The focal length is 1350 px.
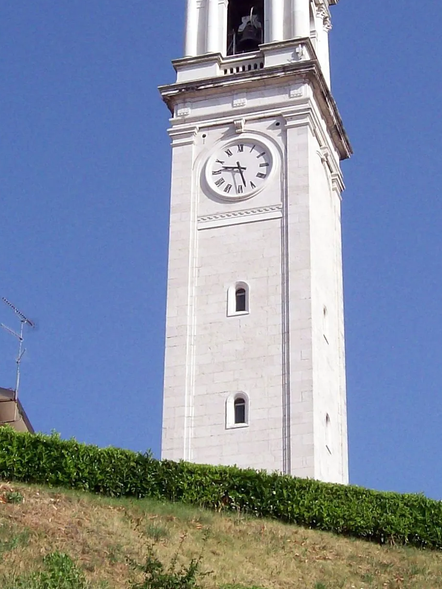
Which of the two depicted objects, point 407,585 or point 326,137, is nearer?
point 407,585

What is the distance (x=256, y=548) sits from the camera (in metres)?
31.9

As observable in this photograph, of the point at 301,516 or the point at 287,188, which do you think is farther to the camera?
the point at 287,188

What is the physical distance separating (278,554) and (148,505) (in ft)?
13.1

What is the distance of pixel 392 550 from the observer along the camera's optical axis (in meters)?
34.9

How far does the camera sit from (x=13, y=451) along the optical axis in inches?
1344

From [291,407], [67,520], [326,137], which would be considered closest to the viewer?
[67,520]

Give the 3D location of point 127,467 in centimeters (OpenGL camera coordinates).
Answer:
(-246, -455, -3548)

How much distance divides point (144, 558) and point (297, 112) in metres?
23.9

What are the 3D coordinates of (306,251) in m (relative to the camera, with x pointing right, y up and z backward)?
(2.91, 1.45, -45.51)

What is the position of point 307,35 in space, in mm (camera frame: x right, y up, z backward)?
(3240, 9630, -50174)

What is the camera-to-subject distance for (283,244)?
46.1m

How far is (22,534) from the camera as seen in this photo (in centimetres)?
2811

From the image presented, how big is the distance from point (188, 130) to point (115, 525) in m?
21.4

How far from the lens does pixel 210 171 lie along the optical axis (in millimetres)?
48295

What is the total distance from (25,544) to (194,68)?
2704 centimetres

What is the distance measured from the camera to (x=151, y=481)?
117 feet

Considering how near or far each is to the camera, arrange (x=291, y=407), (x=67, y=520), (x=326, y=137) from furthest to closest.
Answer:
1. (x=326, y=137)
2. (x=291, y=407)
3. (x=67, y=520)

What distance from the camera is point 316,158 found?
4868cm

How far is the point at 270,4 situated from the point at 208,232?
1024cm

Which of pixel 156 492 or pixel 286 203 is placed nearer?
pixel 156 492

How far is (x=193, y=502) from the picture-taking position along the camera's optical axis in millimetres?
35440

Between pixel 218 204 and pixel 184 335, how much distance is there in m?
5.30
